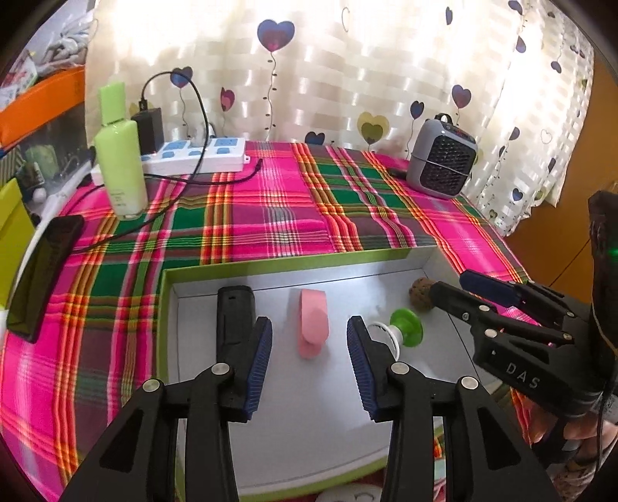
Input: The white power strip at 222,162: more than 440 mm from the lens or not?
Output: no
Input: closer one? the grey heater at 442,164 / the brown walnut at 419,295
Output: brown walnut
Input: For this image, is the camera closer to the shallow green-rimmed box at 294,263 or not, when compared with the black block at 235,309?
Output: no
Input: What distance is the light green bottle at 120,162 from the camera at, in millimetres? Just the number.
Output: 163
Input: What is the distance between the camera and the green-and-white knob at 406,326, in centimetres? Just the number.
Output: 15.8
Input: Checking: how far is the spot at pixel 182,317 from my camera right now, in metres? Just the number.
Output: 0.157
